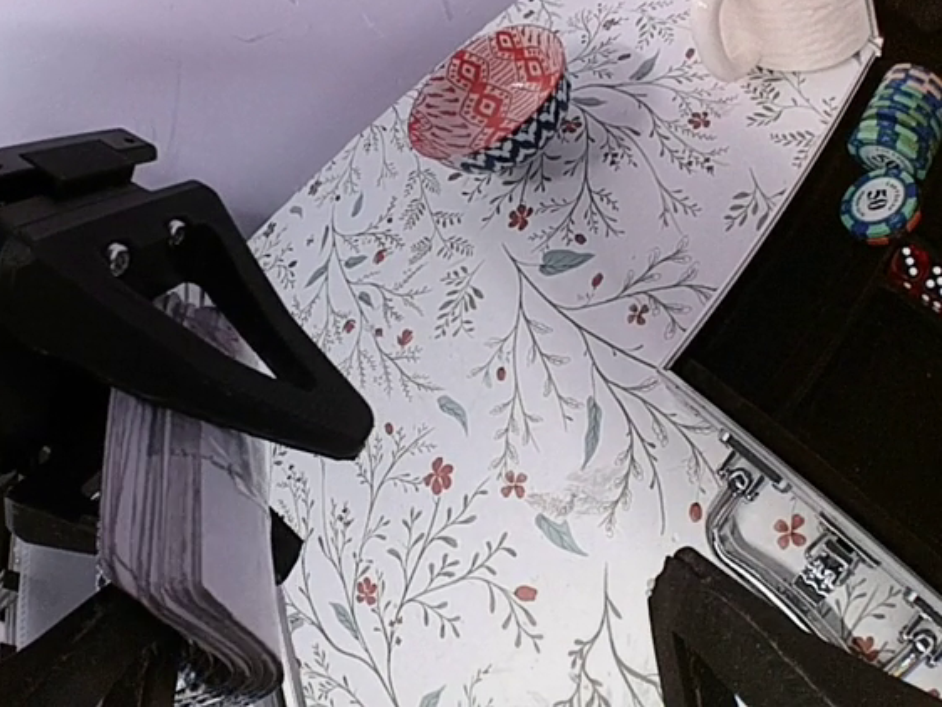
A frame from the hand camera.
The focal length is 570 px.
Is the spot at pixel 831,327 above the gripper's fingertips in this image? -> Yes
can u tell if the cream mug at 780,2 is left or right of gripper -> Right
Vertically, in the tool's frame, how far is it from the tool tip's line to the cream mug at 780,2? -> Up by 0.132 m
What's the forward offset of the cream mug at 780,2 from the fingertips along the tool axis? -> 0.205 m
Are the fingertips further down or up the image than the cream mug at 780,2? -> Down
